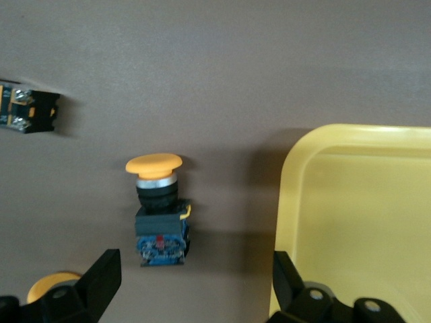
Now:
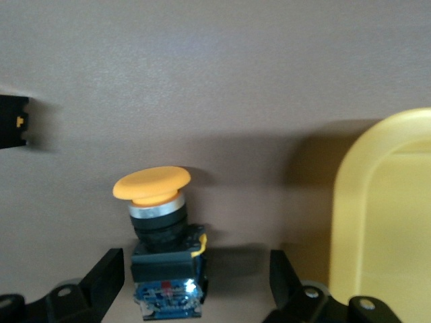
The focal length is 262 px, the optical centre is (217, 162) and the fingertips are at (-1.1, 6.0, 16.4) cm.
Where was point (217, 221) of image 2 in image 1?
[199, 197]
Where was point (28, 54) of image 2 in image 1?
[62, 61]
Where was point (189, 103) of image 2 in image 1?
[184, 108]
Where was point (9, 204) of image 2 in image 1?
[36, 176]
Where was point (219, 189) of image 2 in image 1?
[202, 175]
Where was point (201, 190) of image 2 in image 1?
[189, 173]
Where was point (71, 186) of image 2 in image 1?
[87, 164]
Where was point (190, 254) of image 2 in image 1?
[179, 217]
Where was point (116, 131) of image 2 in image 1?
[126, 124]
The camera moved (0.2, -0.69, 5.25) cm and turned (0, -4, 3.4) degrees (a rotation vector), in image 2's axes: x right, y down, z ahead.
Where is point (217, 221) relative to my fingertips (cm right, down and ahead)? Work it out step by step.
Match in image 1: (199, 197)
Lens distortion: small
Without the rotation = (199, 197) rotated by (0, 4, -3.4) degrees = (219, 197)
Parallax in y = 197 - 221 = -24 px
Pixels from centre = 197 - 162 = 35 px
Depth = (focal length × move down - pixels from centre × move ahead) / parallax = (262 × (-0.69) - 35 × 5.25) / (-24) = (-180.78 - 183.75) / (-24) = -364.53 / (-24) = 15.2 cm
Right of the camera = (x - centre x) × depth / focal length = (217 - 217) × 15.2 / 262 = 0.0 cm
Down from the camera = (y - centre y) × depth / focal length = (221 - 162) × 15.2 / 262 = 3.4 cm
From the fingertips = (right, down, depth) - fingertips = (0.0, 3.4, 15.2) - (-1.1, 6.0, 16.4) = (1.1, -2.6, -1.2) cm
Between the fingers? no
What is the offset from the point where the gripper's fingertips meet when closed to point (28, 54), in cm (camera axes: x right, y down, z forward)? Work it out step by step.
Match in image 1: (62, 61)
Lens distortion: small
Without the rotation = (62, 61) rotated by (0, 4, -3.4) degrees = (80, 73)
Parallax in x = 80 - 28 = 52 px
Pixels from centre = 80 - 217 = -137 px
Depth = (focal length × move right - pixels from centre × move ahead) / parallax = (262 × 0.2 - (-137) × 5.25) / 52 = (52.4 - (-719.25)) / 52 = 771.65 / 52 = 14.8 cm
Right of the camera ≈ -10.8 cm
Down from the camera ≈ -6.2 cm
From the fingertips = (right, down, depth) - fingertips = (-10.8, -6.2, 14.8) - (-1.1, 6.0, 16.4) = (-9.7, -12.2, -1.6) cm
Between the fingers? no
